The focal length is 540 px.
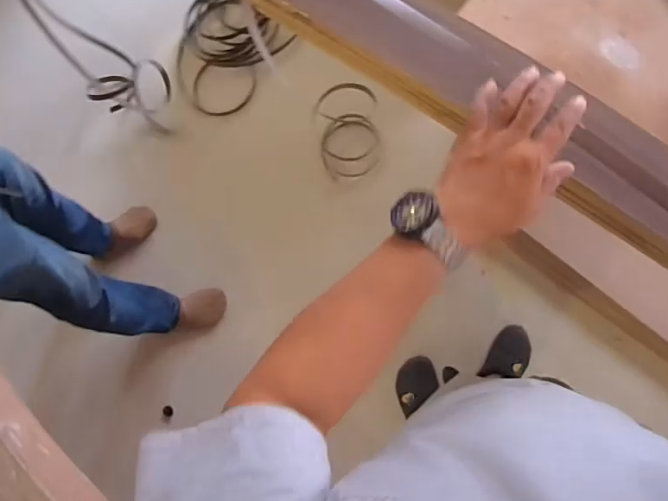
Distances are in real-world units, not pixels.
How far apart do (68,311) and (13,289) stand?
17.2cm

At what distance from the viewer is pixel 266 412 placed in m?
0.360

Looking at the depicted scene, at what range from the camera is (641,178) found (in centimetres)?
47.0

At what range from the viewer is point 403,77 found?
1.862 feet

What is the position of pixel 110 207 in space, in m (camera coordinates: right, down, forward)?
(-0.738, -0.113, 1.638)

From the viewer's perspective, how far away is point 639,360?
1168mm

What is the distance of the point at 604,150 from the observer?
489 millimetres

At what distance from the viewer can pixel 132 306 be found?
1.215 meters

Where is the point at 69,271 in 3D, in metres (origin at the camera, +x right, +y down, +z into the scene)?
(-0.543, 0.063, 0.995)

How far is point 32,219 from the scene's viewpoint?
115.7 cm

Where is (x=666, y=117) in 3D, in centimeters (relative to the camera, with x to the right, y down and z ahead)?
(42.1, -15.9, 56.6)

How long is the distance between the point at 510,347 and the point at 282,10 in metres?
1.030

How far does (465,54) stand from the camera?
0.529 m

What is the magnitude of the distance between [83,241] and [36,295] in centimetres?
48.6

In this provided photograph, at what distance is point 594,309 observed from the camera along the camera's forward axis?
1.220 meters
